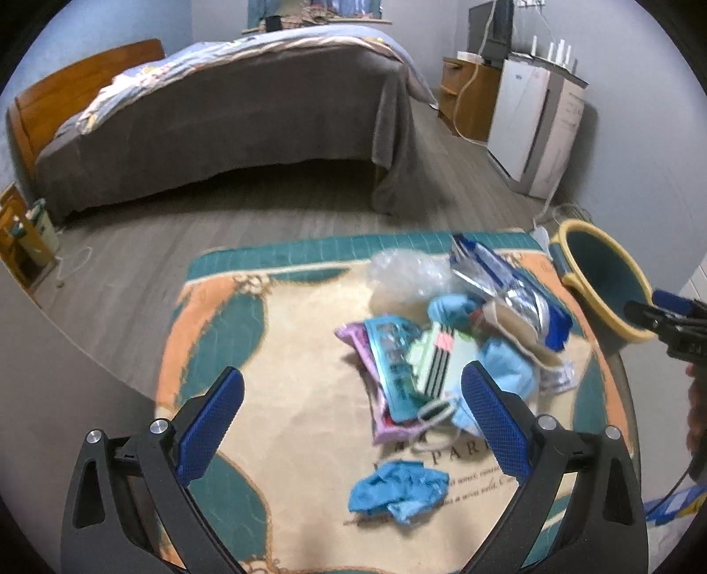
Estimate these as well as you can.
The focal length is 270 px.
Please identify which of the spot at pixel (160, 198) and the bed at (230, 118) is nearest the camera.
The closer one is the bed at (230, 118).
If I'm looking through this camera, how far away is the patterned mat at (287, 397)? Round it.
It's roughly 22 cm from the lens.
Can you tell if the spot at pixel (303, 498) is more than 40 cm away from the camera?
no
The spot at pixel (412, 185) — depth? Round it.
I'd say 90 cm.
I need to know: is the wooden cabinet at (468, 97) over 300 cm from the camera?
no
I want to know how far the spot at pixel (412, 185) is from the patterned mat at (287, 397). Round it.
Just about 87 cm.
farther from camera: the spot at pixel (545, 175) or the crumpled blue glove at (397, 485)?
The more distant is the spot at pixel (545, 175).
